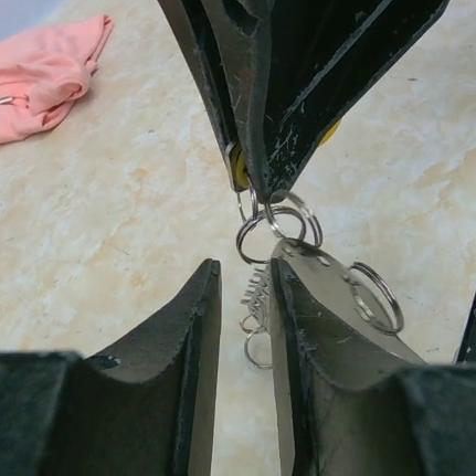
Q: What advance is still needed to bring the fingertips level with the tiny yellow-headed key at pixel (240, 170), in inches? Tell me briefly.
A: 0.8 in more.
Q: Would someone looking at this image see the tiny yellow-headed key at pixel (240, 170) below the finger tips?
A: No.
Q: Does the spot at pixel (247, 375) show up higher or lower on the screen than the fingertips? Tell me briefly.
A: In the image, the spot at pixel (247, 375) appears lower than the fingertips.
